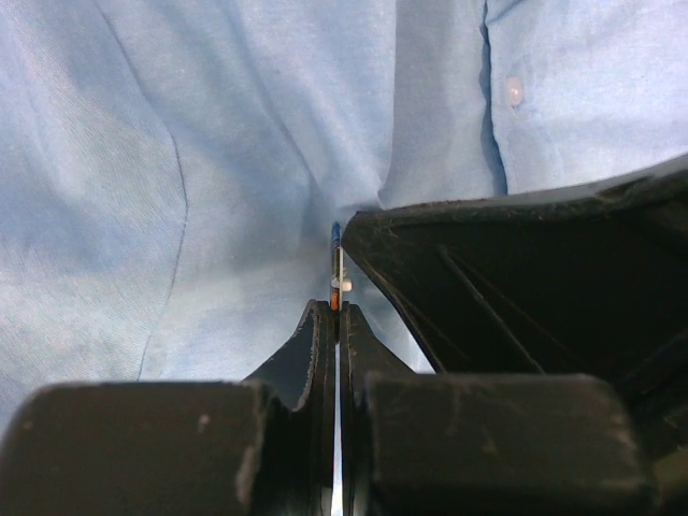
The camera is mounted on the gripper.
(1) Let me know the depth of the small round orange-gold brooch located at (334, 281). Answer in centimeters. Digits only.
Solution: 15.3
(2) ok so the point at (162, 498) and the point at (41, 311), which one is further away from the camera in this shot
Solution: point at (41, 311)
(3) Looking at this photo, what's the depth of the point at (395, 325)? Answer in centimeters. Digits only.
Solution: 17.7
